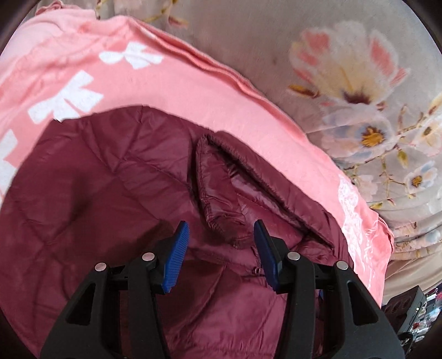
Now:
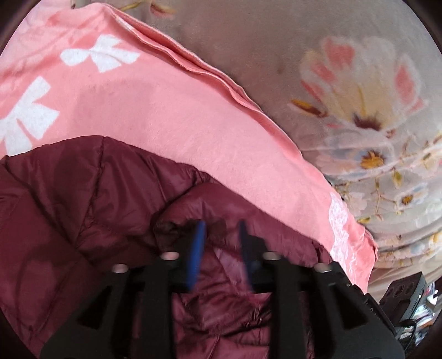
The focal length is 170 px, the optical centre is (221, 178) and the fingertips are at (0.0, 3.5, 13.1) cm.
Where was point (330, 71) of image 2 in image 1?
[313, 56]
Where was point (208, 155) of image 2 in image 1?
[221, 125]
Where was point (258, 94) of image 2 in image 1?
[261, 84]
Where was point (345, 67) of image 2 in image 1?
[324, 51]
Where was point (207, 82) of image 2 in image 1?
[219, 77]
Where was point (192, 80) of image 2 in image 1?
[207, 76]
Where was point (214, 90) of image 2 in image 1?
[226, 83]
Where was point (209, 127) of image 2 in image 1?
[222, 108]
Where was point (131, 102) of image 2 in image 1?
[161, 90]
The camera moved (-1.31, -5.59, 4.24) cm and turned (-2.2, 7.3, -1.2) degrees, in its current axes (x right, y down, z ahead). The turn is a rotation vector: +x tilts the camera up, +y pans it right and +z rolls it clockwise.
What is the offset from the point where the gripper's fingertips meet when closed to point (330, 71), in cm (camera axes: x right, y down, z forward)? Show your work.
In image 1: (313, 56)
Lens distortion: large, but it has little effect on this depth
With the camera's turn undone = (313, 56) rotated by (2.2, -7.3, 1.2) degrees = (291, 55)
Parallax in x = 291 - 330 = -39 px
Pixels from centre = 291 - 221 = 70 px
Depth = (focal length · move right - pixels from centre · move ahead) / parallax = (170 · (-1.31) - 70 · 4.24) / (-39) = (-222.7 - 296.8) / (-39) = -519.5 / (-39) = 13.3 cm
Right of the camera ≈ 12.4 cm
Down from the camera ≈ -12.2 cm
Offset = (right, down, depth) - fingertips = (12.4, -12.2, 13.3) - (0.0, 3.5, 13.1) = (12.4, -15.7, 0.2) cm
Is that point where the fingertips would close? no
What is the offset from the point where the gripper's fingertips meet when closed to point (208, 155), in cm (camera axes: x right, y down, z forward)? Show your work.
In image 1: (221, 125)
Lens distortion: small
With the camera's turn undone = (221, 125) rotated by (2.2, -7.3, 1.2) degrees = (200, 117)
Parallax in y = 117 - 155 = -38 px
Pixels from centre = 117 - 178 = -61 px
Depth = (focal length · move down - pixels from centre · move ahead) / parallax = (170 · (-5.59) - (-61) · 4.24) / (-38) = (-950.3 - (-258.64)) / (-38) = -691.66 / (-38) = 18.2 cm
Right of the camera = (x - centre x) · depth / focal length = (208 - 221) · 18.2 / 170 = -1.4 cm
Down from the camera = (y - centre y) · depth / focal length = (155 - 178) · 18.2 / 170 = -2.5 cm
Offset = (right, down, depth) - fingertips = (-1.4, -2.5, 18.2) - (0.0, 3.5, 13.1) = (-1.4, -6.0, 5.1) cm
Is that point where the fingertips would close? no
